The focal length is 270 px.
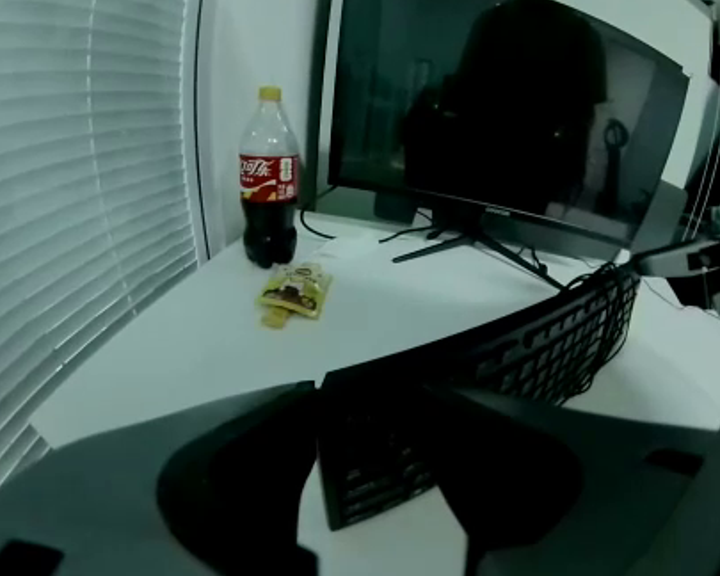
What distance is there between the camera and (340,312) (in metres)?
0.34

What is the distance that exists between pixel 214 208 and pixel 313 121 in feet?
1.80

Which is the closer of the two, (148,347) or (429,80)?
(148,347)

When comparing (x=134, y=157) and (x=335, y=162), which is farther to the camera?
(x=335, y=162)

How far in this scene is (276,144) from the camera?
30.5 cm

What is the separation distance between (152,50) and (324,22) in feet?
2.30

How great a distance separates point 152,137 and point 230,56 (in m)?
0.20

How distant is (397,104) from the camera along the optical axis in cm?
35.4

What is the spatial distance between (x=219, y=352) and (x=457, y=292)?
328 mm

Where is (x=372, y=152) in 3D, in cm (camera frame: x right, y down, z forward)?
(2.0, -22.6, 41.0)

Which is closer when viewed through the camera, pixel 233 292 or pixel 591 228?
pixel 233 292

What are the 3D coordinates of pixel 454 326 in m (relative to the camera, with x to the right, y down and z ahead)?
(0.119, 0.050, 0.332)

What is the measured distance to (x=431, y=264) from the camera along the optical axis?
46.5 cm

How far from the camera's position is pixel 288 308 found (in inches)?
12.55

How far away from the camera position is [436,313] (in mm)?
349

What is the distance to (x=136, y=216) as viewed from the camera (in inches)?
11.65

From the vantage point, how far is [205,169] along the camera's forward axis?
37.5 cm

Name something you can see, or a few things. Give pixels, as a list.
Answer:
- keyboard (557, 340)
